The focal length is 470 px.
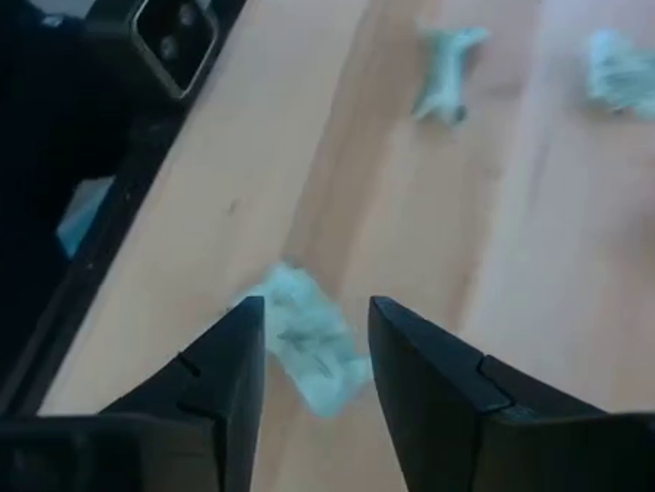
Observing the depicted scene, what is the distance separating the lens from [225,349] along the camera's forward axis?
0.254 ft

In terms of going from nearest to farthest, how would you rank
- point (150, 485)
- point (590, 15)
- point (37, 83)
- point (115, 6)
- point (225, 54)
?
point (150, 485)
point (115, 6)
point (590, 15)
point (225, 54)
point (37, 83)

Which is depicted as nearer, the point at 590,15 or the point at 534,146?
the point at 534,146

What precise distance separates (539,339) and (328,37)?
0.158 m

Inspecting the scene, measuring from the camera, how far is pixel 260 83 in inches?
8.60

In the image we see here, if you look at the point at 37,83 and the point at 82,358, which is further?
the point at 37,83

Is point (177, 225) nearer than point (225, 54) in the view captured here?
Yes

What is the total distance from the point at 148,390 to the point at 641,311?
15.4 cm

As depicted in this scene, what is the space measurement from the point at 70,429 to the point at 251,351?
5.1 cm

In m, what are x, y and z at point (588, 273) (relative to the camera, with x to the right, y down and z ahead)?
(0.085, 0.009, 0.164)

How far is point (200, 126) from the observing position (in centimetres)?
21.3

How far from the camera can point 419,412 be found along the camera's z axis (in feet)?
0.257

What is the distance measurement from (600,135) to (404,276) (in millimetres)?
90

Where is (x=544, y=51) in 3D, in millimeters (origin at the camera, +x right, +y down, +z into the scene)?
(88, -79, 201)

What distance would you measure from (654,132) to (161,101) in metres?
0.193

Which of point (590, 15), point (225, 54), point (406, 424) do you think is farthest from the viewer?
point (225, 54)

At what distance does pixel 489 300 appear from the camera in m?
0.165

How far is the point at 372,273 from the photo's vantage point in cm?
17.4

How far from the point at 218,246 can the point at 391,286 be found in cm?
7.0

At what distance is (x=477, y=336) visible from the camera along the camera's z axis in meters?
0.161

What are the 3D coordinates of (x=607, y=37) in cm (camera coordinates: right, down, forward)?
(10.3, -7.7, 18.5)

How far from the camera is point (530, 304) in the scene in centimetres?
16.3

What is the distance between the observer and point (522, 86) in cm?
19.6
